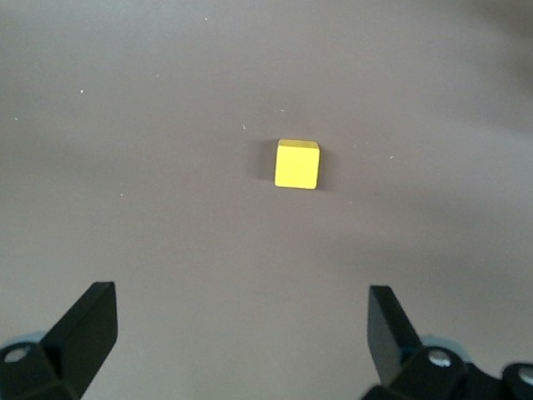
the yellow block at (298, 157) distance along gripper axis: 34.7 cm
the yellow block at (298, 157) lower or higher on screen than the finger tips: higher
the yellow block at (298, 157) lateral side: right
